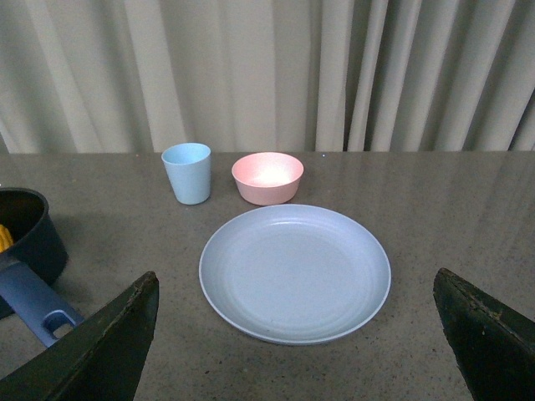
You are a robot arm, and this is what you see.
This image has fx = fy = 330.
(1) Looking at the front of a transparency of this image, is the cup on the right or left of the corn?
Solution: right
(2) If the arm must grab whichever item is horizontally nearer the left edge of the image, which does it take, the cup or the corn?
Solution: the corn
